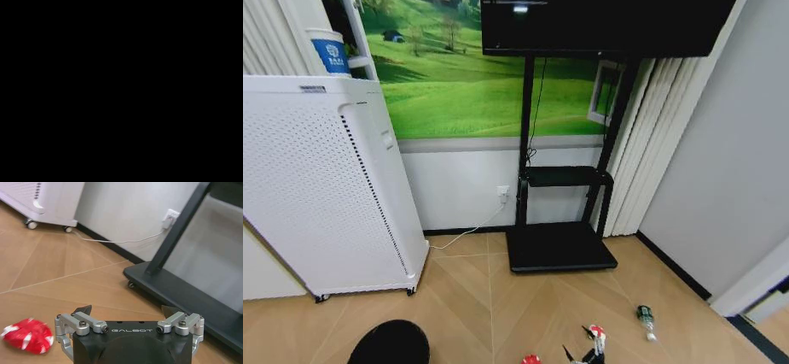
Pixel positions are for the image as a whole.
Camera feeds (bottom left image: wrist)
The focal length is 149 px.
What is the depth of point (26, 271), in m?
0.496
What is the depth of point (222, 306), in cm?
79.6
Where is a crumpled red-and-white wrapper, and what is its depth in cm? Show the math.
Pixel: (27, 335)
Endpoints: (22, 350), (33, 319)
Span in the image = √((33 - 22)² + (350 - 319)²) = 33 px
True span ≈ 6.2 cm
Distance from the camera = focal length × true span / span in the image = 149 × 6.2 / 33 = 28.0 cm
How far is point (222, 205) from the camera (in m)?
0.824
